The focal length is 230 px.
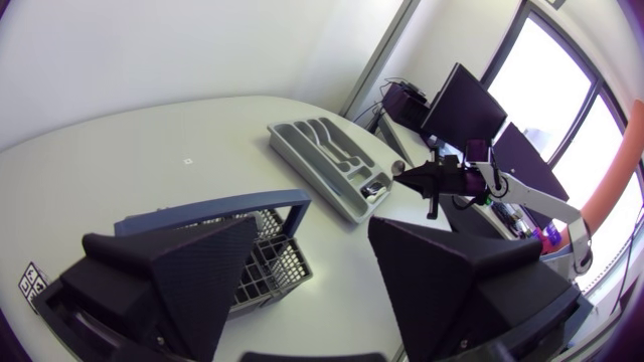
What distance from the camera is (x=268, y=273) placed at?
25.4cm

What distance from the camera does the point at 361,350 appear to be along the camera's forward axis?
0.304 m

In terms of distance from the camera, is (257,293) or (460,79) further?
(460,79)

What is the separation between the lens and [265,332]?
28.2cm

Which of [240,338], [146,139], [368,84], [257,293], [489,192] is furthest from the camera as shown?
[368,84]

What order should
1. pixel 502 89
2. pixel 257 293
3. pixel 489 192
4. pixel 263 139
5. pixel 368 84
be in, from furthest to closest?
pixel 502 89, pixel 368 84, pixel 263 139, pixel 489 192, pixel 257 293

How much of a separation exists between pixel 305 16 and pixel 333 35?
8.93 inches

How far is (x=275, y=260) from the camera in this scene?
0.269 metres

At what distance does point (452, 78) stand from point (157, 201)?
4.431ft

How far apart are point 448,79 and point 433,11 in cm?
101.6

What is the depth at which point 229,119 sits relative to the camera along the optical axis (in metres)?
0.666

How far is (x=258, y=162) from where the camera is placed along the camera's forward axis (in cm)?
57.6

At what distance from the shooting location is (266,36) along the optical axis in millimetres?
710

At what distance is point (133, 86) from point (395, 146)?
4.117 ft

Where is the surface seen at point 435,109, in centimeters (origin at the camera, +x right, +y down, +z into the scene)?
(68.6, -30.8, 112.0)

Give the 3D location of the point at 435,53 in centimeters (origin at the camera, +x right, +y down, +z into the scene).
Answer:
(117.1, -105.4, 176.7)

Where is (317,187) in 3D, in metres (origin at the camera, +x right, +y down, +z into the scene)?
(0.012, 0.059, 0.573)

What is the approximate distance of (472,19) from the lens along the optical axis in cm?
142.0

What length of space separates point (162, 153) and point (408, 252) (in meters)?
0.548

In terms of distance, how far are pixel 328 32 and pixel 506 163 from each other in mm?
1521

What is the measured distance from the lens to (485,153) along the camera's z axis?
33.6cm

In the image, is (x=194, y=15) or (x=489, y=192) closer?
(x=489, y=192)

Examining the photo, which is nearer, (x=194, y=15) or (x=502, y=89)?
(x=194, y=15)
